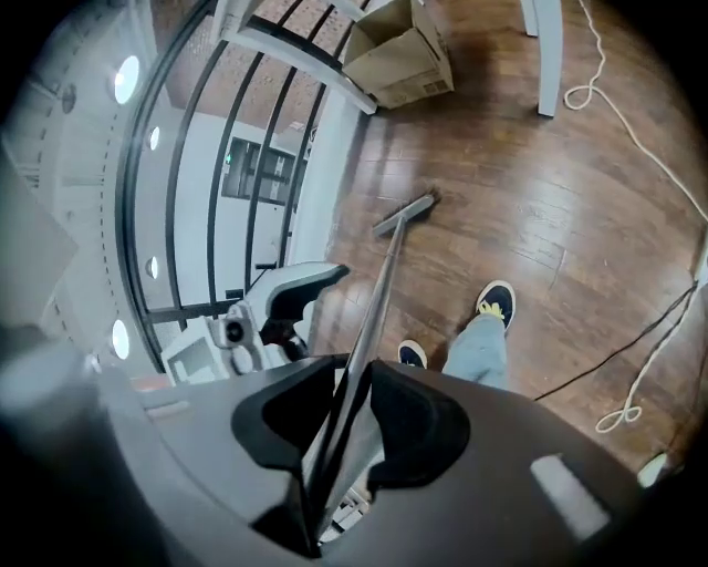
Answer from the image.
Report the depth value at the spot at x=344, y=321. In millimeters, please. about 857 millimeters
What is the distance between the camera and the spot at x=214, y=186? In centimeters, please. about 49.8 centimeters
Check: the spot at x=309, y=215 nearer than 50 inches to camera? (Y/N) Y
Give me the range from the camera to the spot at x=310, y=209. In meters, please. about 0.813 meters
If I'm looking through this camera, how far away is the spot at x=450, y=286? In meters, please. about 0.491 meters
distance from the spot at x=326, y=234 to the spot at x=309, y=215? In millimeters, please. about 136 millimeters
